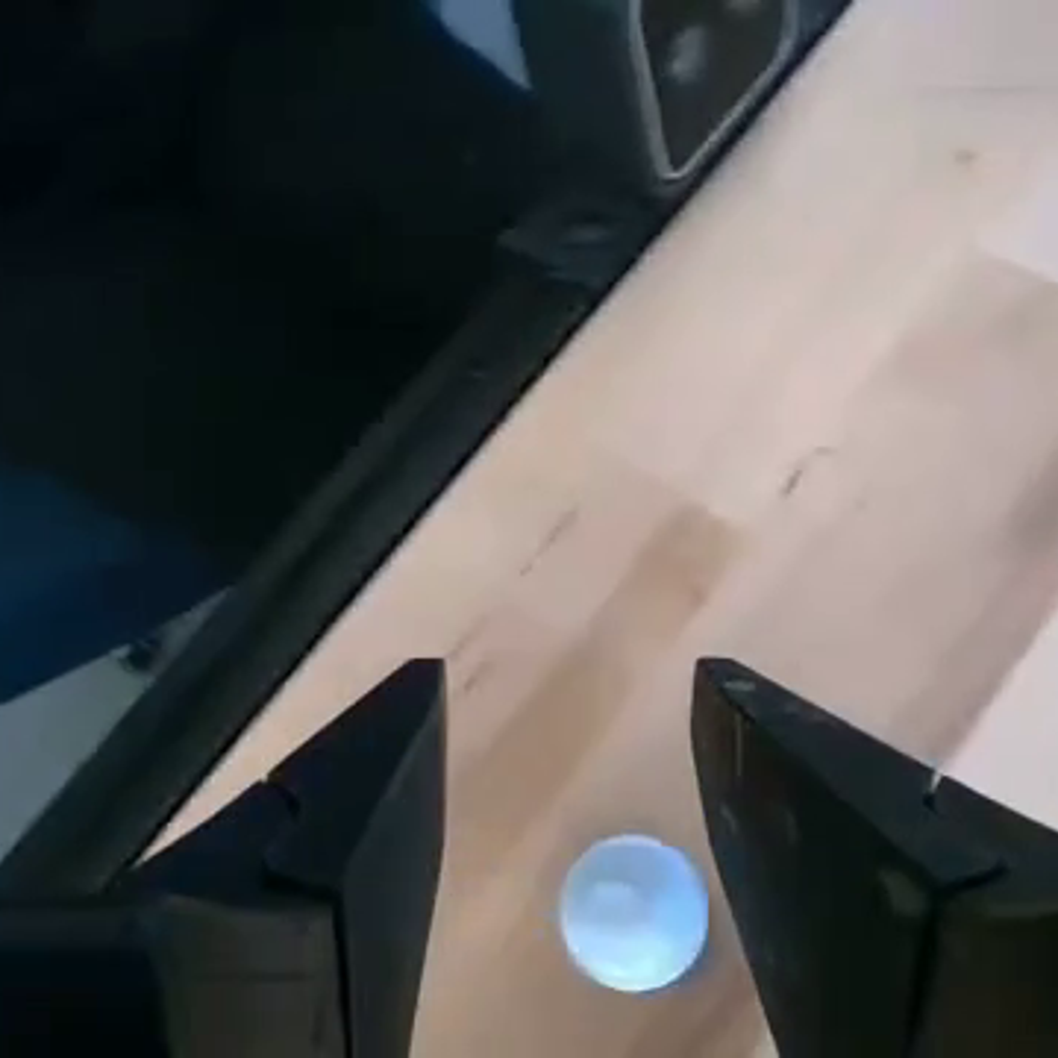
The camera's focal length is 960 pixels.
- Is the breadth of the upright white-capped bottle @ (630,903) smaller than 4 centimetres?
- Yes
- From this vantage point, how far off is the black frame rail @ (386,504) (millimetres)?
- I'd say 181 millimetres.
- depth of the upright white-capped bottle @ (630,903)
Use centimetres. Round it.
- 14 centimetres or so.
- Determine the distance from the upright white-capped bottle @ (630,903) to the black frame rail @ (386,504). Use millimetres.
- Just about 82 millimetres.
